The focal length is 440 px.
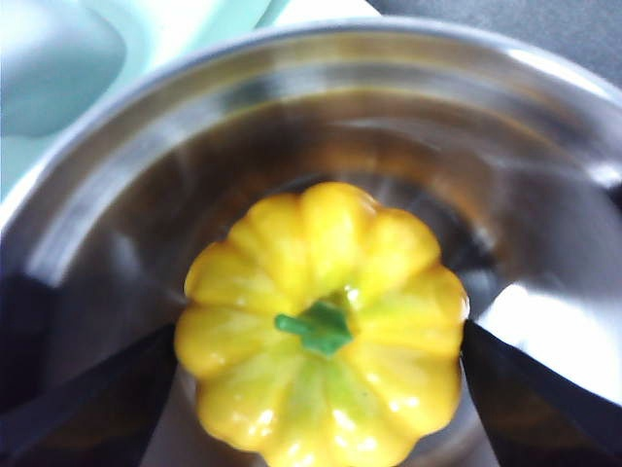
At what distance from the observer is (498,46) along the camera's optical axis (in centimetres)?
7.8

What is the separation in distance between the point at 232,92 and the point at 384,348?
0.06 m

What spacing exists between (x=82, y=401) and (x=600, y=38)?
24.6cm

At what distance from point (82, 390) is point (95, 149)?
0.153 ft

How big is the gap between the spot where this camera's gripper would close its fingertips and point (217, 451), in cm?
5.7

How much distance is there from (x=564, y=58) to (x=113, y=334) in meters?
0.22

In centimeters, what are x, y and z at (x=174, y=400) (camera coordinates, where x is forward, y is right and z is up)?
(13.5, -4.4, -5.2)

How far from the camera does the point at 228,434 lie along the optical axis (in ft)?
0.31

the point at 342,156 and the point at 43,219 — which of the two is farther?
the point at 342,156

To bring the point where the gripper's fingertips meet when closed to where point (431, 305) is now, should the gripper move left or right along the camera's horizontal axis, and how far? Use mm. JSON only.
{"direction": "right", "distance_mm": 25}

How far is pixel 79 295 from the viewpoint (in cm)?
9.8

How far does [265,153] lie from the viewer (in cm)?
11.1

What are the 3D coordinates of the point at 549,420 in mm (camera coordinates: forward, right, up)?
(82, 43, -35)

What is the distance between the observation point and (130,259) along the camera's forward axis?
4.20 inches

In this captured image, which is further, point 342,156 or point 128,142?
point 342,156

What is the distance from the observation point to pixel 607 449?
0.07m

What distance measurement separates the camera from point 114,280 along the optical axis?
10.6 cm

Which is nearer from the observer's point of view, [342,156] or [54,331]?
[54,331]

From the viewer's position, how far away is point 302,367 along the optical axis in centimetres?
9.8

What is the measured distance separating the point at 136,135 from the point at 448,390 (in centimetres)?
8.4

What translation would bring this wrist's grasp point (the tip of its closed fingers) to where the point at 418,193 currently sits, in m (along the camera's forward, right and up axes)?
(0.010, 0.029, 0.041)

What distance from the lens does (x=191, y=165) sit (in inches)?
3.96

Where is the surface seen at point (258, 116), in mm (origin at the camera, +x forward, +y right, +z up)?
(98, -14, 26)

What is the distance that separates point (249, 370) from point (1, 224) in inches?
2.18

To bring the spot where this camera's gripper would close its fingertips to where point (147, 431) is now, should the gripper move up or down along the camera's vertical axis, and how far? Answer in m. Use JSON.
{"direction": "down", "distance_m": 0.018}
